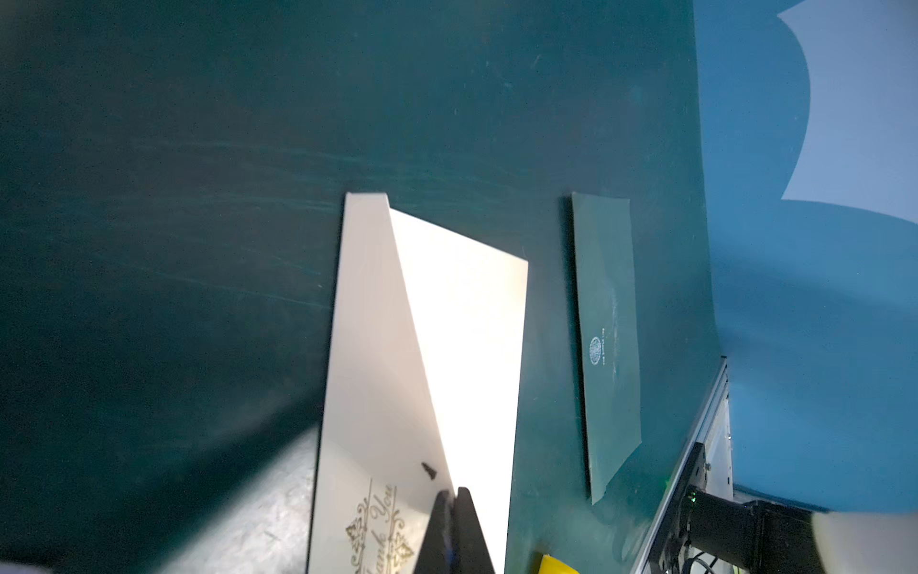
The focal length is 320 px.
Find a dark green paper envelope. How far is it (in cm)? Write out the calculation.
Location: (604, 252)
Opposite edges: (601, 197), (616, 472)
Apparent span = sqrt((616 - 601)^2 + (472 - 197)^2) = 275 px
Real span ≈ 21.8 cm
Depth = focal length * real span / apparent span = 320 * 21.8 / 275 = 25.4 cm
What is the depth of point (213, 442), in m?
0.10
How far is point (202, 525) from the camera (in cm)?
9.6
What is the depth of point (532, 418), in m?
0.20
